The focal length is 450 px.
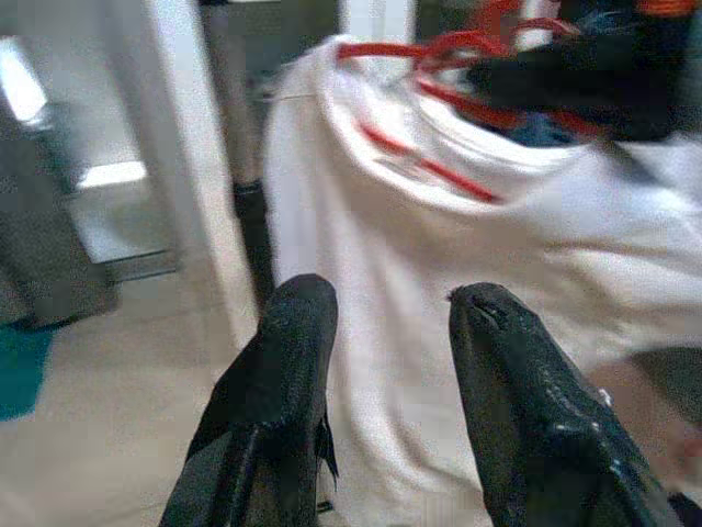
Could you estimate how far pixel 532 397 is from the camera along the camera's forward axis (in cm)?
6.3

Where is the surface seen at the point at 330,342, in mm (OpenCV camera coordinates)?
(-5, 15, 87)

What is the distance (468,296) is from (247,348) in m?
0.041

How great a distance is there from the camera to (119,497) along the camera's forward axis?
83.0 centimetres

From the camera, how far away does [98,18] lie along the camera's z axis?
89.9cm

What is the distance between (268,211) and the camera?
1.142 ft

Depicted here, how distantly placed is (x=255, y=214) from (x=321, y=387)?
0.286 metres

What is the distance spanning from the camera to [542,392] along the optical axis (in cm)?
6.3

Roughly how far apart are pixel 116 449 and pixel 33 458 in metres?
0.161

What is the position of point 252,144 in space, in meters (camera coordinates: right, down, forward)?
(-0.074, -0.086, 0.323)

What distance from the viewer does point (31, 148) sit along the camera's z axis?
873 mm

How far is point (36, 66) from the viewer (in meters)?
0.926

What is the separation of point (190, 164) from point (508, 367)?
798mm

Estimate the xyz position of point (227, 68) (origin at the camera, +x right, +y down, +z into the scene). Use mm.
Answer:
(-86, -132, 301)

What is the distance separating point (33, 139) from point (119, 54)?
0.242 m

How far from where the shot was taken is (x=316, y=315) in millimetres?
81

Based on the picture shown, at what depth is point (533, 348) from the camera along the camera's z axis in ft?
0.228
